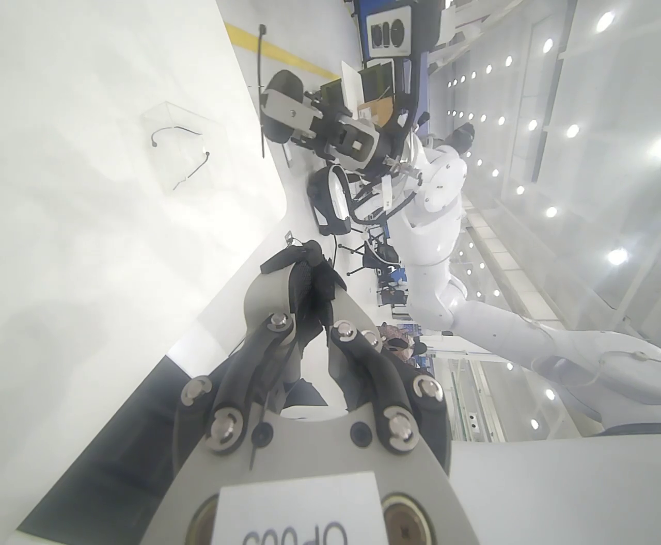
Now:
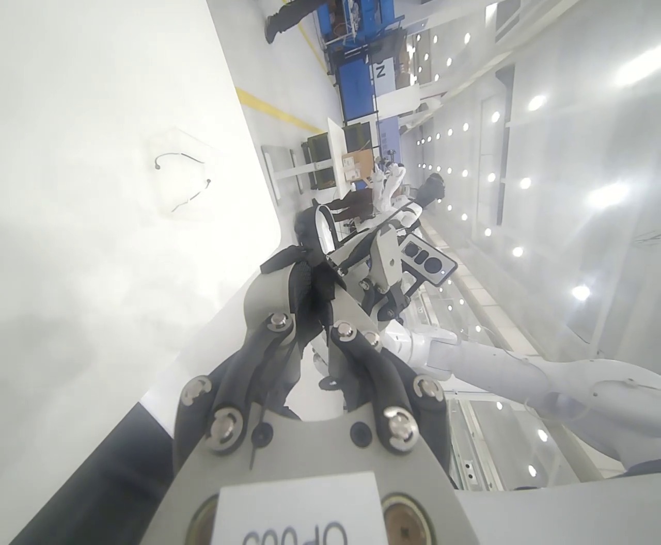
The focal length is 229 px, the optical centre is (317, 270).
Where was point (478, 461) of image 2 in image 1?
[482, 413]
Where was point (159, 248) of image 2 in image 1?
[165, 226]
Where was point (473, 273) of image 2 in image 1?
[498, 236]
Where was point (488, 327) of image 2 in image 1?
[507, 292]
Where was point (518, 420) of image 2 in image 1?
[527, 379]
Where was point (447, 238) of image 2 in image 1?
[473, 197]
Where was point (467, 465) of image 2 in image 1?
[471, 417]
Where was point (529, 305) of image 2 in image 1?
[555, 270]
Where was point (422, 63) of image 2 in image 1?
out of view
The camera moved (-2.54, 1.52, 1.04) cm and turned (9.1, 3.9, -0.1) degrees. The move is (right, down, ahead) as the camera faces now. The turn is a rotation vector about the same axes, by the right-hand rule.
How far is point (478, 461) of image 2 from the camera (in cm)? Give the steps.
Same point in image 1: (482, 413)
Lens distortion: small
With the camera's turn undone = (482, 413) rotated by (-9.1, -3.9, 0.1) degrees = (477, 461)
Parallax in x = 477 − 478 = -1 px, too small to triangulate
Depth by eye ≈ 431.4 cm
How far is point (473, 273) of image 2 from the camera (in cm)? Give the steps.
Same point in image 1: (498, 236)
Lens distortion: small
With the camera's turn undone = (498, 236) rotated by (-9.1, -3.9, 0.1) degrees = (472, 274)
Parallax in x = 472 − 473 = -1 px, too small to triangulate
Depth by eye ≈ 602.2 cm
